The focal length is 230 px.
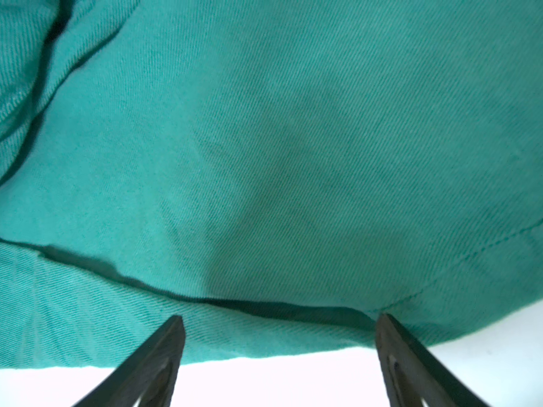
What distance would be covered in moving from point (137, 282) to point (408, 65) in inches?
6.82

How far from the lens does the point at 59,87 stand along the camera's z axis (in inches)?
5.44

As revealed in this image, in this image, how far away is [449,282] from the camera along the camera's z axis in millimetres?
97

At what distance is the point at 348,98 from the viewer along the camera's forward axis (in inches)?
3.96

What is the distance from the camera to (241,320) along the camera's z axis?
0.118 meters

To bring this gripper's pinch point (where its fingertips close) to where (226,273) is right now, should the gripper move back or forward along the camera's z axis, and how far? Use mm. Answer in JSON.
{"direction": "forward", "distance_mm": 26}

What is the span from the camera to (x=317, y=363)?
12.4 centimetres

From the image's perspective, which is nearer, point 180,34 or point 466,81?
point 466,81

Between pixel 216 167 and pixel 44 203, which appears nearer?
pixel 216 167

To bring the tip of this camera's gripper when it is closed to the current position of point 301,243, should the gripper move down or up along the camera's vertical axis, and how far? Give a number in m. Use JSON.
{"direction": "up", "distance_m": 0.030}

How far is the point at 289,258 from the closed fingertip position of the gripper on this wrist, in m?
0.030

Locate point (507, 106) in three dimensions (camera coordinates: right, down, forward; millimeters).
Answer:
(93, -36, 86)

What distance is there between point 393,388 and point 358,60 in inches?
4.81

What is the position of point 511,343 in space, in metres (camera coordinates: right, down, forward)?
(0.106, 0.058, 0.099)

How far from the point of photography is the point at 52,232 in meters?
0.154

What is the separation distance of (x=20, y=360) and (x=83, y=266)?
0.328 feet

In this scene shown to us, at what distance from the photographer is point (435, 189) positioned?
0.096 meters

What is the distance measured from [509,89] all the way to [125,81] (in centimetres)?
18.0

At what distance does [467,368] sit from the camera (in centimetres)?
10.5

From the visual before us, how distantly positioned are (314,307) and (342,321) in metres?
0.014

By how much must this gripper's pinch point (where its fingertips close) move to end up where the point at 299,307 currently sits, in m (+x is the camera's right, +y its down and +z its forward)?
(0.012, 0.001, 0.021)

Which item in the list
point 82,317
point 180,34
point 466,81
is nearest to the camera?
point 466,81

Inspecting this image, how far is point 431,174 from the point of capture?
0.096 meters

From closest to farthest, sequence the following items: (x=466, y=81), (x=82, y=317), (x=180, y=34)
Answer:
(x=466, y=81) < (x=180, y=34) < (x=82, y=317)

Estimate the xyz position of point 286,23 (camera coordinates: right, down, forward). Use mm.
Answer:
(7, -77, 102)

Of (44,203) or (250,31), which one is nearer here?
(250,31)

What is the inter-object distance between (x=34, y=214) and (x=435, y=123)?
0.238 metres
